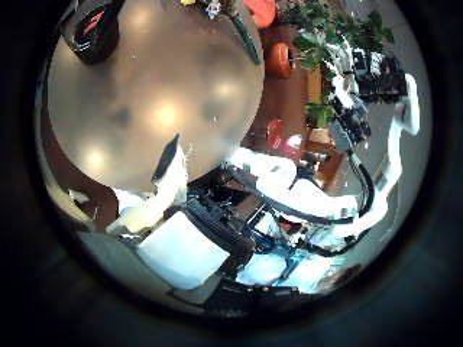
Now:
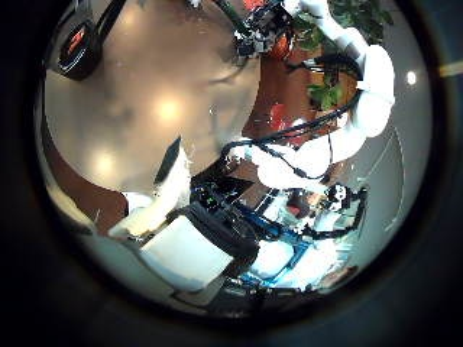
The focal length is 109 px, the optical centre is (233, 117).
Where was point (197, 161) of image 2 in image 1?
[195, 166]
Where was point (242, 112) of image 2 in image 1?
[242, 123]
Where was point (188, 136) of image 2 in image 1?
[188, 137]
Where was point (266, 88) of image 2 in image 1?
[266, 102]
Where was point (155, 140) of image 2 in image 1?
[157, 140]
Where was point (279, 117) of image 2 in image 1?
[276, 133]
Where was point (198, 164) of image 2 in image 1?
[196, 169]
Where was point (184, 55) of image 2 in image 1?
[195, 61]
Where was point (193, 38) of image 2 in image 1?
[204, 46]
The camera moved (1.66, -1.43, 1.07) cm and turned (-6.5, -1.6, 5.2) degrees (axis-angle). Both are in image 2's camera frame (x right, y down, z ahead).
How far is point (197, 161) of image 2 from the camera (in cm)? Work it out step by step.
Match in image 1: (195, 166)
Lens distortion: too large to triangulate
Estimated depth ≈ 33.8 cm
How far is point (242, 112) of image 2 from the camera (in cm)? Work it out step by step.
Match in image 1: (242, 123)
Lens distortion: small
Corrected for the turn = (242, 123) rotated by (6.5, 1.6, -5.2) degrees = (245, 110)
Disparity in x = 245 − 242 = 3 px, too small to triangulate
Estimated depth ≈ 46.1 cm
